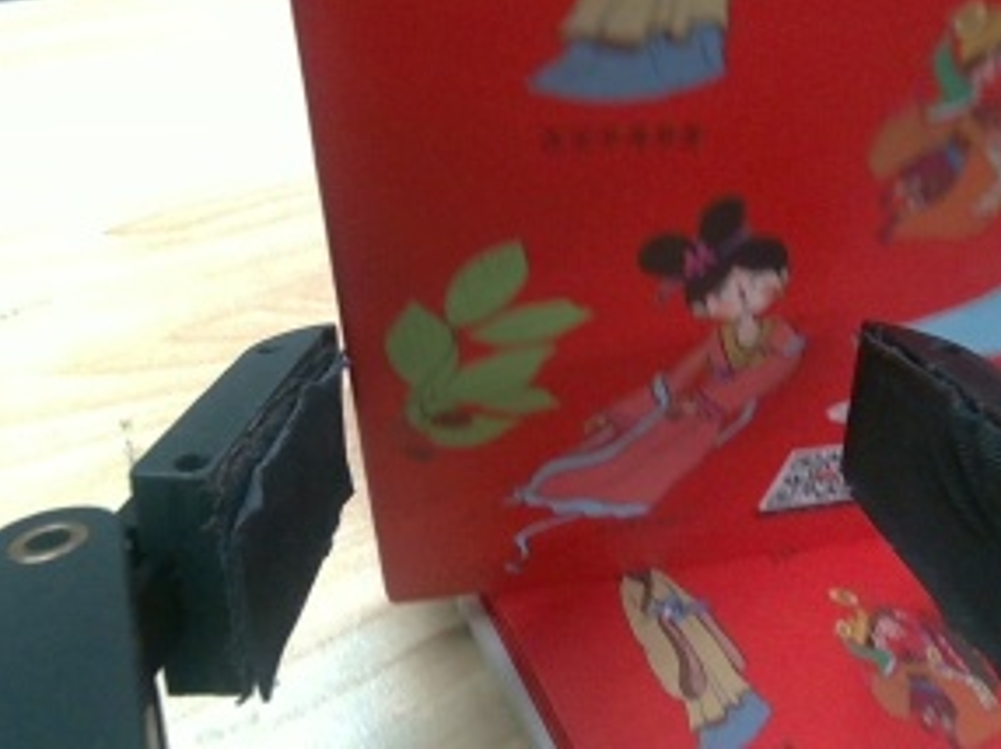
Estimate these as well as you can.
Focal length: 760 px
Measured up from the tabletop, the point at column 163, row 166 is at 0 cm.
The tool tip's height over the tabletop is 9 cm.
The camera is 17 cm above the tabletop.
